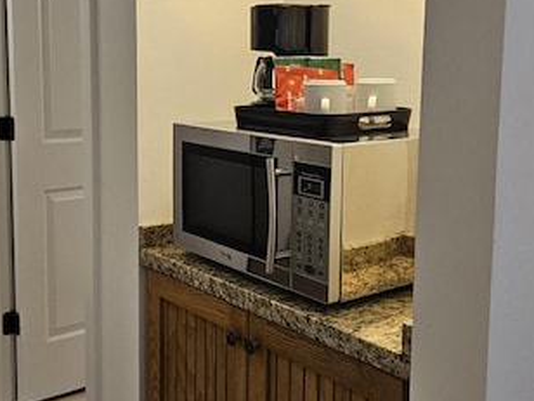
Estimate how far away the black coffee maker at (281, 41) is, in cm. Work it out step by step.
Edges: (270, 3), (270, 98)
Real size ≈ 20.7 cm
Apparent size = 98 − 3 = 95 px
Focal length ≈ 730 px
Depth = focal length × real size ÷ apparent size = 730 × 20.7 ÷ 95 = 159.1 cm
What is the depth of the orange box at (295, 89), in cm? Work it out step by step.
Edges: (274, 81), (342, 81)
Real size ≈ 13.5 cm
Apparent size = 342 − 274 = 68 px
Depth = focal length × real size ÷ apparent size = 730 × 13.5 ÷ 68 = 144.9 cm
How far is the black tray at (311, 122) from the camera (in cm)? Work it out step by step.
Edges: (235, 120), (409, 125)
Real size ≈ 33.1 cm
Apparent size = √((409 − 235)² + (125 − 120)²) = 174 px
Depth = focal length × real size ÷ apparent size = 730 × 33.1 ÷ 174 = 138.9 cm
